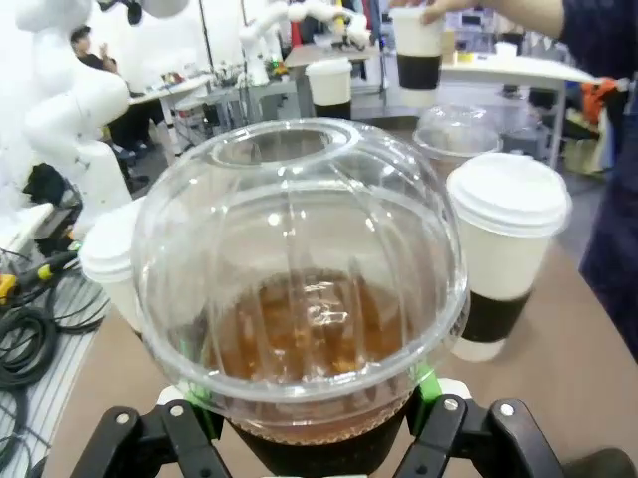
<question>How far back from the spot at (346, 257) is the spot at (79, 265) along the optical axis?
[A] 65 cm
[B] 36 cm</question>
<answer>[A] 65 cm</answer>
<question>Give an estimate of the distance between the spot at (129, 147) and the spot at (346, 257).
[A] 214 cm
[B] 333 cm
[C] 137 cm</question>
<answer>[B] 333 cm</answer>
<question>From the camera, how far is the spot at (101, 290)?
[A] 135 cm
[B] 273 cm
[C] 66 cm</question>
<answer>[C] 66 cm</answer>
<question>Is the distance from the camera to the spot at (573, 284) smaller than the distance from the camera to the spot at (448, 277)?
[A] Yes
[B] No</question>
<answer>[B] No</answer>
